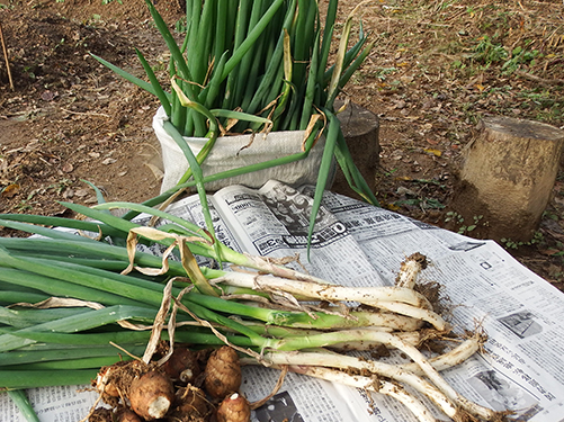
I'd like to know which is nearer the camera: the white onion stalk at (322, 289) or the tree stump at (507, 178).

The white onion stalk is closer to the camera.

So how much further back is the point at (515, 211) than the point at (198, 71), then, in cm?

18.3 centimeters behind.

Estimate how far from the lens the white woven sack is. Give it in cm.

Approximately 116.1 centimeters.

I'm wondering how far the point at (198, 71) is from the tree stump at (507, 178). Give it in cm.

68.5 centimeters

Which one's further back, the point at (518, 281) or the point at (12, 170)?

It would be the point at (12, 170).

